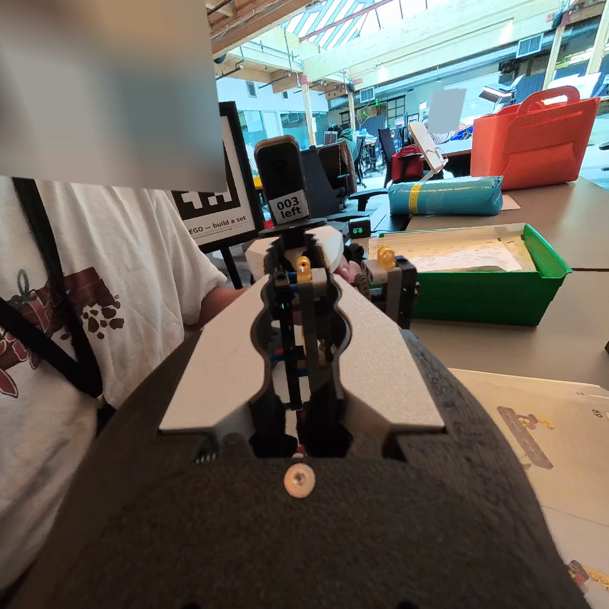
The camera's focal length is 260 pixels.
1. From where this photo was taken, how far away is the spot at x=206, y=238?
0.662 meters
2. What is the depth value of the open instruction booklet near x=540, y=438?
0.269 meters
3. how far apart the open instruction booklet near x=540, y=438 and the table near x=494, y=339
0.164 meters
